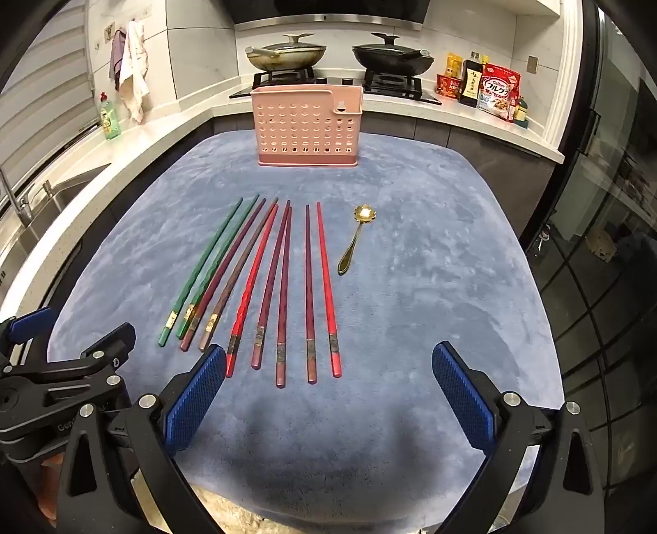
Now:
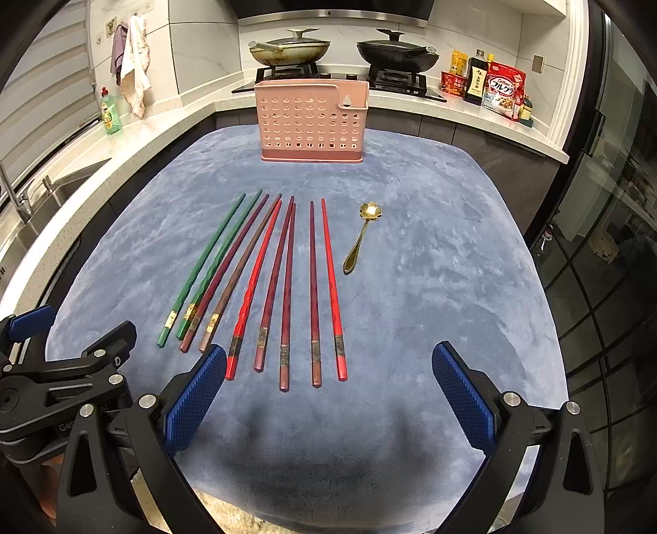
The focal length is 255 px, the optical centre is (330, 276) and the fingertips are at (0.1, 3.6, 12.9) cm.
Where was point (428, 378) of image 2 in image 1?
[420, 375]
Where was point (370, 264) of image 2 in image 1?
[363, 265]
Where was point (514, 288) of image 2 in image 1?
[507, 286]
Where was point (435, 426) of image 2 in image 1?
[428, 422]
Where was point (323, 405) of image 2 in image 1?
[317, 401]
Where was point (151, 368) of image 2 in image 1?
[152, 368]
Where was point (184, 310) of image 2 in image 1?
[184, 310]
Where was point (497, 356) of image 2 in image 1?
[489, 353]
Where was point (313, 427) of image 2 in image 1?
[307, 422]
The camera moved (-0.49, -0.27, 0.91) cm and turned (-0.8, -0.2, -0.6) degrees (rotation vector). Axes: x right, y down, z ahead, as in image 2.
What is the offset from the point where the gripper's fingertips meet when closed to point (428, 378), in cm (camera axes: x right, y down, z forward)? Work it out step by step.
Same point in image 1: (420, 375)
Lens distortion: too large to triangulate
Depth ≈ 19.5 cm
Right of the camera ≈ 8.4 cm
Down from the camera ≈ 8.8 cm
From the fingertips = (right, down, depth) - fingertips = (8.4, 8.8, 19.5) - (0.1, 3.6, 12.9) = (8.3, 5.2, 6.6) cm
Between the fingers? no
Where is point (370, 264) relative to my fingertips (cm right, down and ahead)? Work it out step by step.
Same point in image 1: (363, 265)
Lens distortion: small
Without the rotation = (363, 265) rotated by (0.8, 0.2, 0.6) degrees = (364, 262)
Shift in x = 364 - 370 = -6 px, too small to triangulate
Depth ≈ 27.2 cm
Right of the camera = (x - centre x) * depth / focal length = (370 - 330) * 27.2 / 255 = 4.3 cm
Down from the camera = (y - centre y) * depth / focal length = (264 - 276) * 27.2 / 255 = -1.3 cm
From the fingertips = (right, down, depth) - fingertips = (4.3, -1.3, 27.2) - (0.1, 3.6, 12.9) = (4.2, -4.9, 14.3) cm
Between the fingers? no
